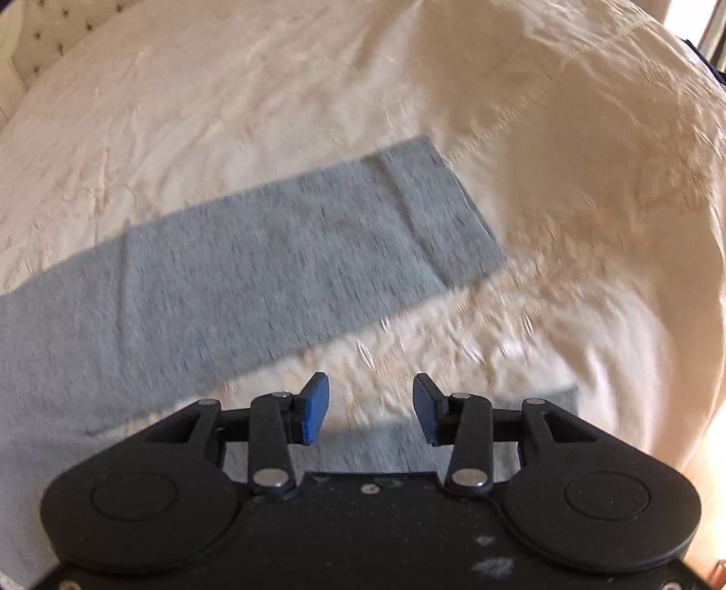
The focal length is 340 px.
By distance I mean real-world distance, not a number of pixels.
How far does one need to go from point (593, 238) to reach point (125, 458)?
0.930 feet

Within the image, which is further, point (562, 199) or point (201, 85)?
point (201, 85)

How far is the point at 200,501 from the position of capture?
46 mm

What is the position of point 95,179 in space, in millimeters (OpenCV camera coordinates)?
(-303, -137, 260)

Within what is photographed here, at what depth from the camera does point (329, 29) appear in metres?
0.341

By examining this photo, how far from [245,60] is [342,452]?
0.442 metres

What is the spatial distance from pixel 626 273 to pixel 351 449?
0.741ft

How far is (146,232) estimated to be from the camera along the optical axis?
229 millimetres

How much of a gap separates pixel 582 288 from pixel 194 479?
0.771ft

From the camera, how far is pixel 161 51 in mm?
399

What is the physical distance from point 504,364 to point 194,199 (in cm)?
25.5

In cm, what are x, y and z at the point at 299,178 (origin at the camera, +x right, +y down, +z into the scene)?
(-5.6, -9.6, 24.3)

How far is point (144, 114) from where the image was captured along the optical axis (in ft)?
0.987

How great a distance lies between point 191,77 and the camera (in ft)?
1.064

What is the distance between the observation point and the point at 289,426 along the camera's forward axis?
0.088 meters

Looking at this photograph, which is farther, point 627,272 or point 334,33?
point 334,33

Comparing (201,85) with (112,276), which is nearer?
(112,276)

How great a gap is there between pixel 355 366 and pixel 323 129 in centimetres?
20.2

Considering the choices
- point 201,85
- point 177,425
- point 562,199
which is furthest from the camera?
point 201,85

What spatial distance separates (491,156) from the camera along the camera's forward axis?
247 millimetres

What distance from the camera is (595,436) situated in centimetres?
6.6

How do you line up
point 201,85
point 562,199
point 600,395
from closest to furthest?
point 600,395
point 562,199
point 201,85

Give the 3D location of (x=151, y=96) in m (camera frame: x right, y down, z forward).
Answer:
(-0.295, -0.277, 0.318)
